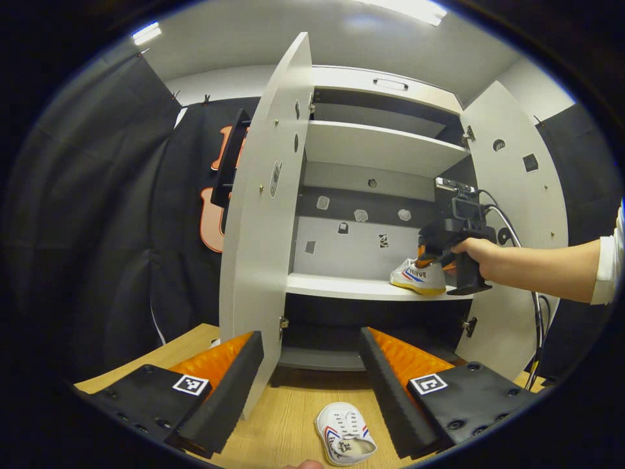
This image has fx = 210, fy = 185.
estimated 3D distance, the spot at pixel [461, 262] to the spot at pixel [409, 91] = 60.5cm
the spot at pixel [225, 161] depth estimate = 20.1cm
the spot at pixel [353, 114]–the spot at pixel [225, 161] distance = 59.7cm
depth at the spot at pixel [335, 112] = 59.6cm
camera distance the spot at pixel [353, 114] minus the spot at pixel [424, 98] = 15.0cm
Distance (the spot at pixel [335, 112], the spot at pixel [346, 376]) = 95.7cm
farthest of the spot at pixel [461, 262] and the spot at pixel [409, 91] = the spot at pixel [409, 91]
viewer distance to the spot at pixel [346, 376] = 47.3cm
